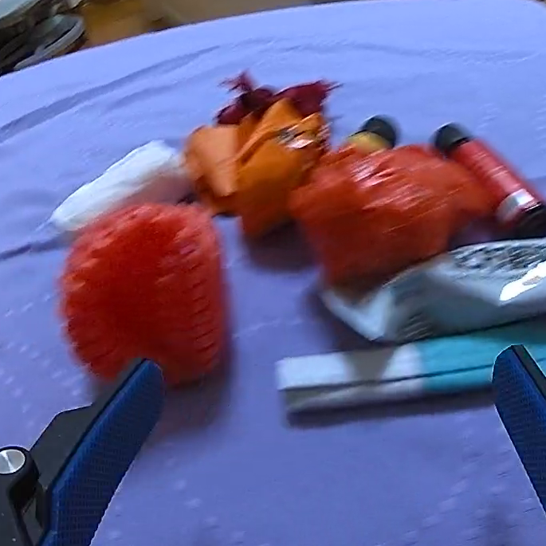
If this photo were flipped top-to-bottom, on which side would the orange plastic bag near (375,214) appear, left or right?
Right

If the orange plastic bag near (375,214) were shoved to the right across the picture, would it head toward the middle or the edge?
The edge

